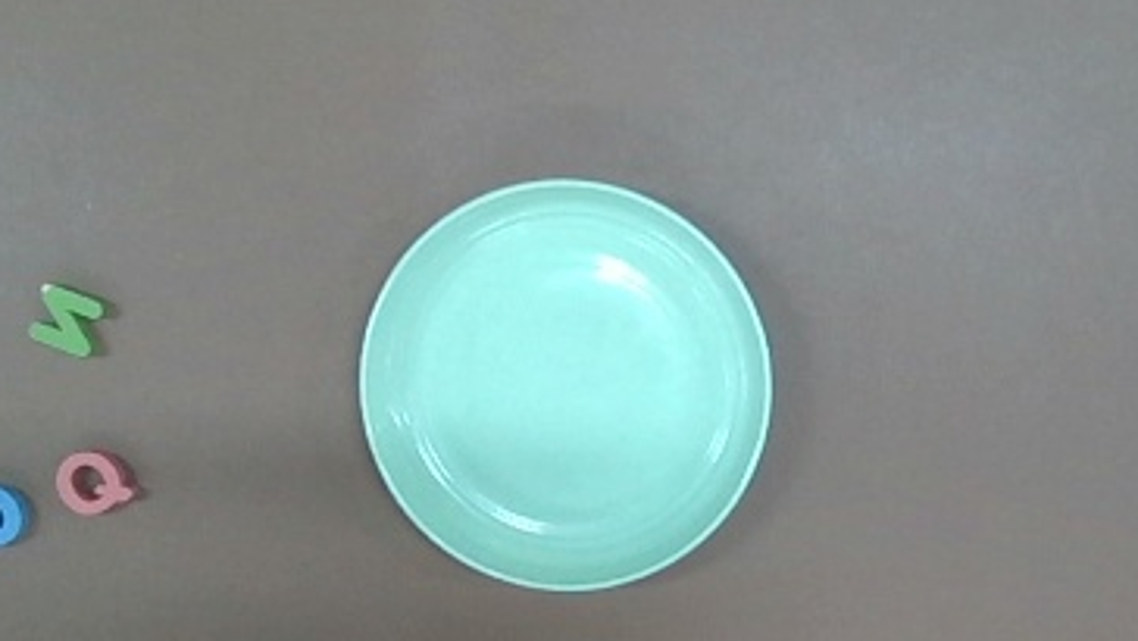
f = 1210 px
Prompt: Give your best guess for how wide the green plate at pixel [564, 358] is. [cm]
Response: 19.6

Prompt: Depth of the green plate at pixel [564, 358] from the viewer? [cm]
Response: 60.2

